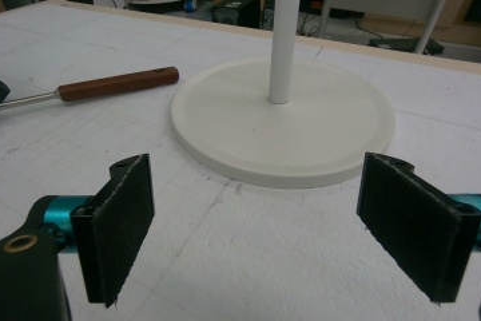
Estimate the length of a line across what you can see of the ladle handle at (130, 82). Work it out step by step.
True size: about 12.1 cm
Edge pixels: (59, 95), (178, 74)
Size in the image = sqrt((178 - 59)^2 + (95 - 74)^2) = 121 px
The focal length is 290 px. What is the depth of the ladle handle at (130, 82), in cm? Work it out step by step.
Depth = focal length * true size / size in the image = 290 * 12.1 / 121 = 29.0 cm
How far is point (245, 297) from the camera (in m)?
0.151
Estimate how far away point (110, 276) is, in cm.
7.1
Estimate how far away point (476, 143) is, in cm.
24.1
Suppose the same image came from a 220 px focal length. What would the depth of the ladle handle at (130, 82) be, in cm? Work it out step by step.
Depth = focal length * true size / size in the image = 220 * 12.1 / 121 = 22.0 cm
